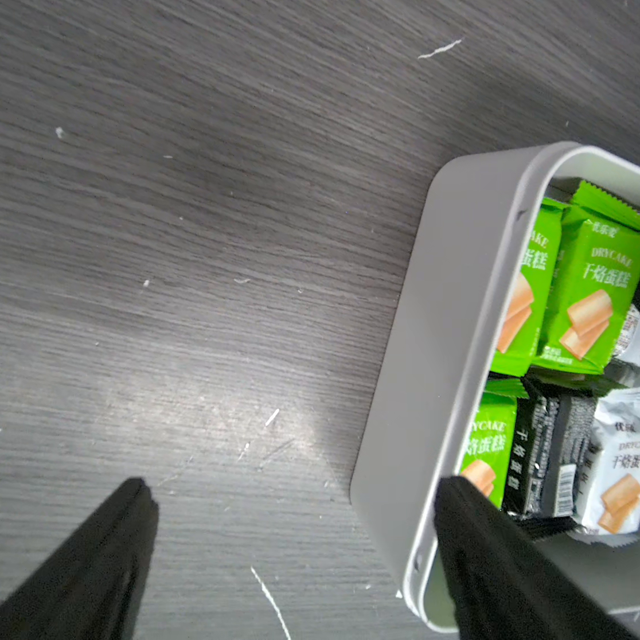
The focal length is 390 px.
How much approach distance remains between the fingertips and the white packet located at (x=627, y=426)?
[A] 4.6 cm
[B] 8.7 cm
B
How far apart are the jaw tips and the green cookie packet located at (x=486, y=459)?
[A] 12.0 cm
[B] 6.9 cm
A
Shift the hand to face the storage box located at (x=486, y=191): how much over and up or down?
[A] right 7.7 cm and down 5.2 cm
[B] left 7.7 cm and up 5.2 cm
[C] right 7.7 cm and up 5.2 cm
[D] left 7.7 cm and down 5.2 cm
C
How far left/right must the TCP travel to sit in line with the white packet located at (x=627, y=426)?
[A] right 18.2 cm
[B] left 18.2 cm
A
